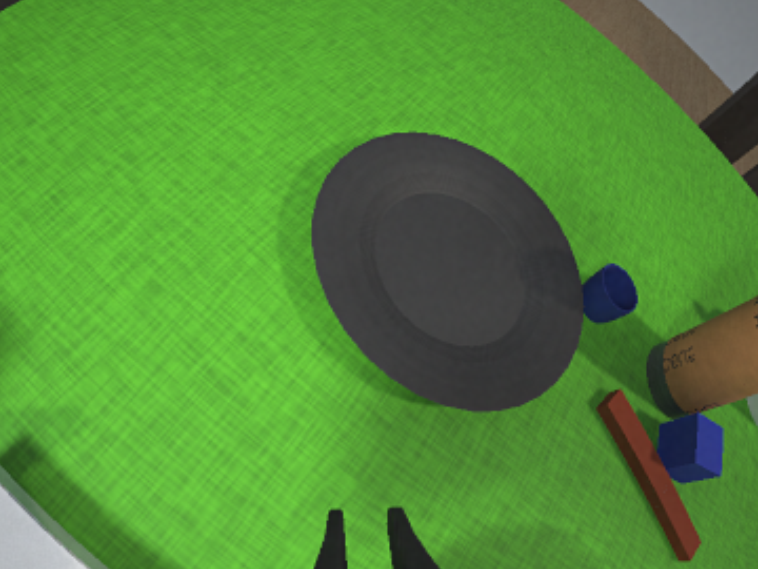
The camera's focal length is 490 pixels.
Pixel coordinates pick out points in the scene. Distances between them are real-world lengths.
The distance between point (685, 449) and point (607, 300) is 0.102 metres.
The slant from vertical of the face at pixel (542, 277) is 67 degrees.
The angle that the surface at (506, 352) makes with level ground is 25 degrees.
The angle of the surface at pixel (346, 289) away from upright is 76 degrees.
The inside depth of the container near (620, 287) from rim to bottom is 0.020 metres.
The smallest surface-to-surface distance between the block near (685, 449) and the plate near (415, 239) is 0.092 metres.
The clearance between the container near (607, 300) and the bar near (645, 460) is 0.041 metres.
